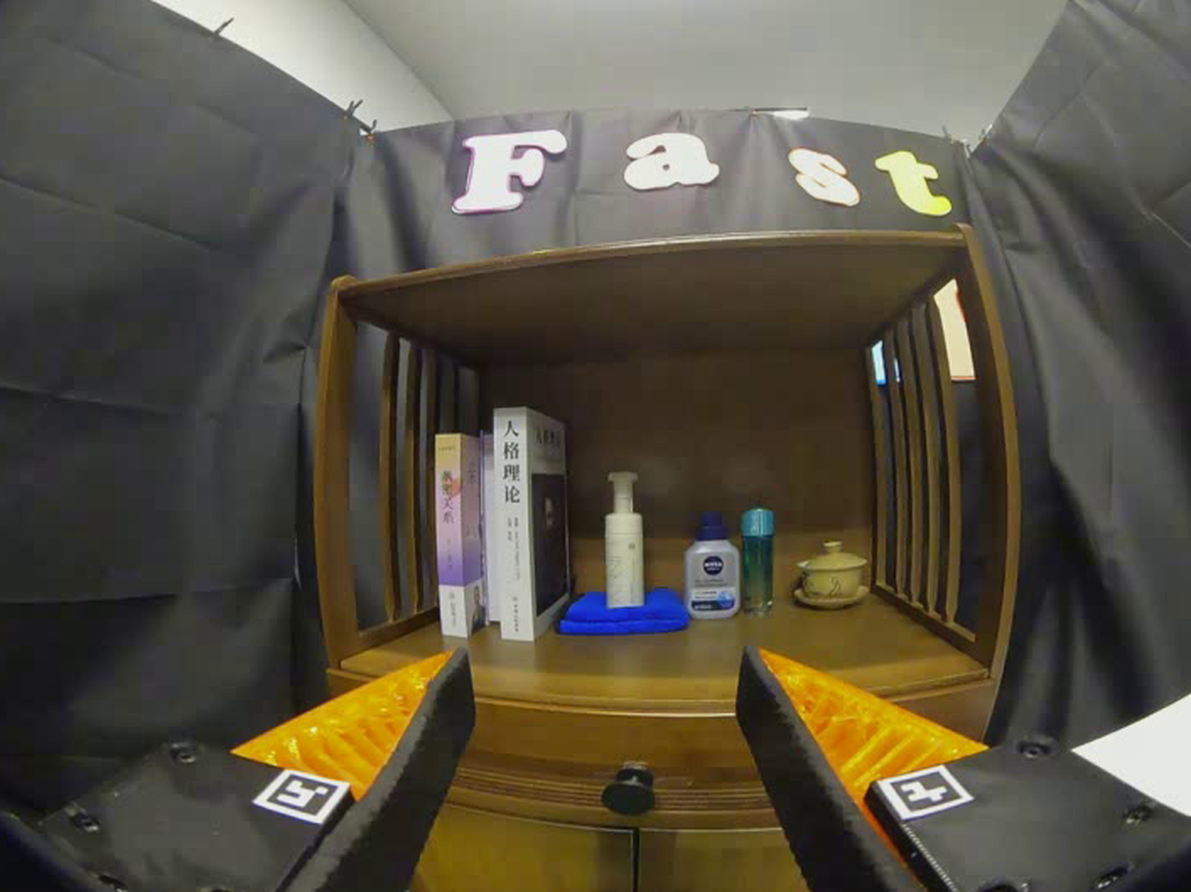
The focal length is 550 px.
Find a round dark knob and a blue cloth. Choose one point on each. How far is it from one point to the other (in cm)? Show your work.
Round dark knob: at (626, 798), depth ≈ 30.1 cm
Blue cloth: at (663, 616), depth ≈ 53.9 cm
Offset in the image plane ≈ 8.4 cm
Depth offset = 53.9 − 30.1 = 23.8 cm
Straight-line distance = √(offset in the image plane² + depth offset²) = √(8.4² + 23.8²) = 25.2 cm
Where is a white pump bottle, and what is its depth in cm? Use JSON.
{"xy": [619, 528], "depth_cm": 60.7}
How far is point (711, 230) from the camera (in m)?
1.241
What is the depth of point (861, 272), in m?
0.426
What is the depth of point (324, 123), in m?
1.150
